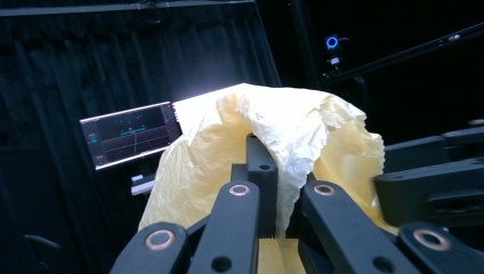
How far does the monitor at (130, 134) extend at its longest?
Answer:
I make the monitor at (130, 134) about 60.5cm.
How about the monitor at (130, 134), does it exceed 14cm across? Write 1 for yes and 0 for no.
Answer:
1
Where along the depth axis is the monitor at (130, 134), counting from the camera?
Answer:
Estimated at 170.6cm.
